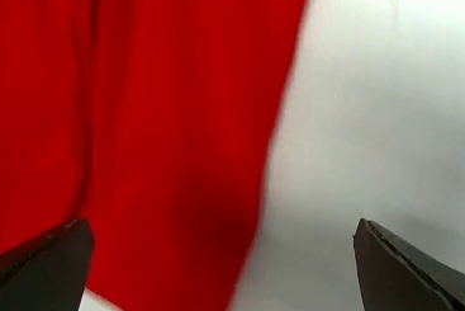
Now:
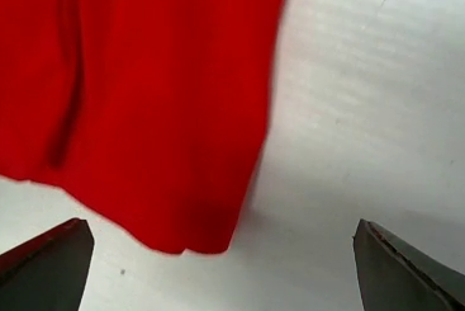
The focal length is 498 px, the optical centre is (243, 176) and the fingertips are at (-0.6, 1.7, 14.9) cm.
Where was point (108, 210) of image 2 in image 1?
[106, 290]
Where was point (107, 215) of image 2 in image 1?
[105, 295]
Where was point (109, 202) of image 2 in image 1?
[108, 283]
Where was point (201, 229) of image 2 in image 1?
[194, 308]
